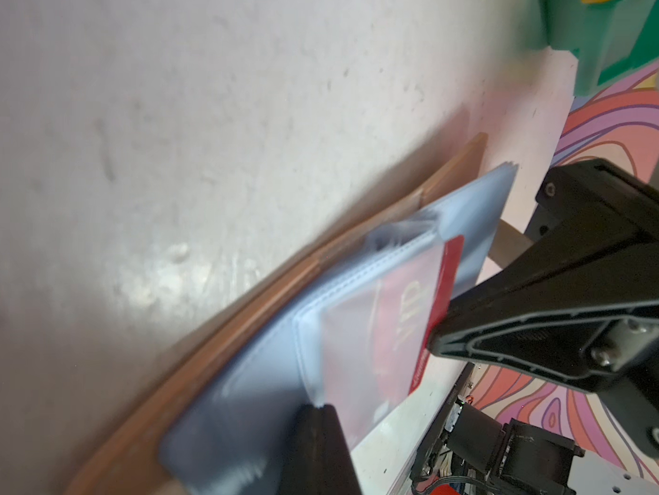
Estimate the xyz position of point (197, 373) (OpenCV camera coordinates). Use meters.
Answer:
(-0.025, 0.023, 0.060)

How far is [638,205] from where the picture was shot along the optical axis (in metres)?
0.132

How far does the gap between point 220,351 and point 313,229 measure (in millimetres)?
32

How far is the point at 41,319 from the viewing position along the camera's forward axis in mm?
38

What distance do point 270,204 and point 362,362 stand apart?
0.222 feet

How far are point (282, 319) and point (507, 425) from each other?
0.469 meters

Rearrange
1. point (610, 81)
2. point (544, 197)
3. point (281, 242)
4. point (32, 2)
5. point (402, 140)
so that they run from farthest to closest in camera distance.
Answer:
point (610, 81) → point (544, 197) → point (402, 140) → point (281, 242) → point (32, 2)

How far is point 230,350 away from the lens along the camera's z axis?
0.214 ft

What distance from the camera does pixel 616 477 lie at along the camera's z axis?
33.5cm

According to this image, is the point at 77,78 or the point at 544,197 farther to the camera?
the point at 544,197

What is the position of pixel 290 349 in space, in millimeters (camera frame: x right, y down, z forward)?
(-10, 23, 77)

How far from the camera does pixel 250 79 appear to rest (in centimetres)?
4.9

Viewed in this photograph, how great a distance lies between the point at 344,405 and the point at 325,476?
0.043 m

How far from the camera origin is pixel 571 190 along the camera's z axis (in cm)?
15.0

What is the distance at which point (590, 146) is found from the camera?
549mm

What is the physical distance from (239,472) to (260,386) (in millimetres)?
22

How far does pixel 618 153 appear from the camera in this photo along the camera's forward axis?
0.531 meters

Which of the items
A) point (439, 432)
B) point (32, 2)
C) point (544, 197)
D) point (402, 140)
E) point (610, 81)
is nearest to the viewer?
point (32, 2)

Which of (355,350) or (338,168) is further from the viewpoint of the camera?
(355,350)

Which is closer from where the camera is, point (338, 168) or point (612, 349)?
point (338, 168)

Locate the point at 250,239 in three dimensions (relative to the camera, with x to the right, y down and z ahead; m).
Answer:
(-0.015, -0.001, 0.061)

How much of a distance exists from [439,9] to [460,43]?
2.2 cm

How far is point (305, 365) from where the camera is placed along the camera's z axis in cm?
8.3
